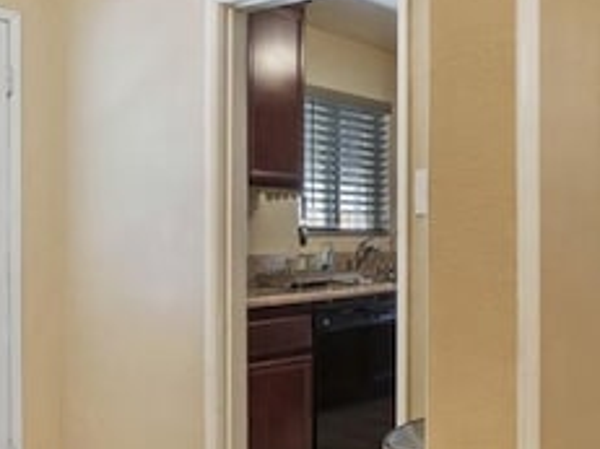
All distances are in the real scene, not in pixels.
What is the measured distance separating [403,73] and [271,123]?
146cm

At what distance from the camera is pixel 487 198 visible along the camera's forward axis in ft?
4.88

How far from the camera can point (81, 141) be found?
359 centimetres

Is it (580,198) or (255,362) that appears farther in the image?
(255,362)

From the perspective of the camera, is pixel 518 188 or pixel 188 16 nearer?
pixel 518 188

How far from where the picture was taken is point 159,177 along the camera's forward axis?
3.27 metres

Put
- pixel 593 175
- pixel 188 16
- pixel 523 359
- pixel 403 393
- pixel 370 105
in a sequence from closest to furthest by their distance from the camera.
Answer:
1. pixel 523 359
2. pixel 593 175
3. pixel 403 393
4. pixel 188 16
5. pixel 370 105

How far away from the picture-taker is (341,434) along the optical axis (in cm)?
395

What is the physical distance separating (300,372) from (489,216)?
2390 mm

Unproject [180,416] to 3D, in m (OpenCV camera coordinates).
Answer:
(-0.44, 0.73, 3.16)

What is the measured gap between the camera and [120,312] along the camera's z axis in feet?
11.2

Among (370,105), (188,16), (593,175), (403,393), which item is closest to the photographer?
(593,175)

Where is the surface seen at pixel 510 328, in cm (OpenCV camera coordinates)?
(39, 19, 145)

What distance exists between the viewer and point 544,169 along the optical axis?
1503 millimetres

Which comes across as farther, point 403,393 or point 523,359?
point 403,393

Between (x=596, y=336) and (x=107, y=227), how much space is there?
2.29 m

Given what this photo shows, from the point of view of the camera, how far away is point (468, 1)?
59.6 inches

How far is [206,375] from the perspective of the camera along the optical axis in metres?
3.07

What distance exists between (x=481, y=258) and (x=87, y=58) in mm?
2537

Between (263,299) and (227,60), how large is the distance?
1031 mm

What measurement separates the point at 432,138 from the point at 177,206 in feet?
5.83

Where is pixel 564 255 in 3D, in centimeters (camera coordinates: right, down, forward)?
(53, 6, 157)

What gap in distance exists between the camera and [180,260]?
10.4 feet
